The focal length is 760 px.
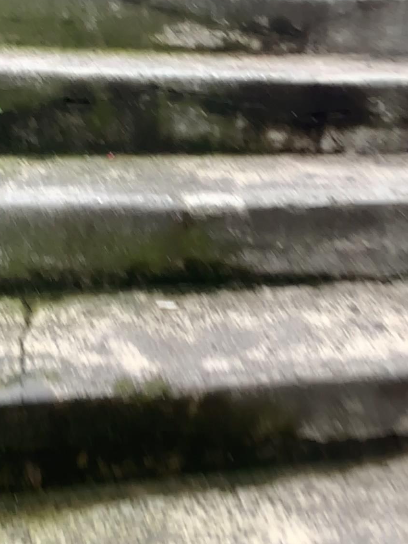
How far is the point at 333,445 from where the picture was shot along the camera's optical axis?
3.94 feet

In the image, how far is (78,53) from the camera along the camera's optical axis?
165 cm

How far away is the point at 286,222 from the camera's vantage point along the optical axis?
1.37 m

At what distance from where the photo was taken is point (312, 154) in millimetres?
1584

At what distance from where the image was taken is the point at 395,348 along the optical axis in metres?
1.23

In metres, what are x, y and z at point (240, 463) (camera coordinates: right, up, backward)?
(0.06, -0.29, -1.18)

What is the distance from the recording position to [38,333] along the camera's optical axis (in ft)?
4.00

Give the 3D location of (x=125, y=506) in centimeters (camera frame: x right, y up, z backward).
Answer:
(-11, -32, -110)

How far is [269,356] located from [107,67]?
75 centimetres

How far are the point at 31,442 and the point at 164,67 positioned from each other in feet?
2.83

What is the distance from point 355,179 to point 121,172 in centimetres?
45

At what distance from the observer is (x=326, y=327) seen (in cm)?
128

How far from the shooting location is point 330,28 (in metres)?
1.84

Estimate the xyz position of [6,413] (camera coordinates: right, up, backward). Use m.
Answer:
(-0.27, -0.19, -1.07)

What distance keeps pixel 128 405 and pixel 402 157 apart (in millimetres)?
839

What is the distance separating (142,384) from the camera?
1.11 m
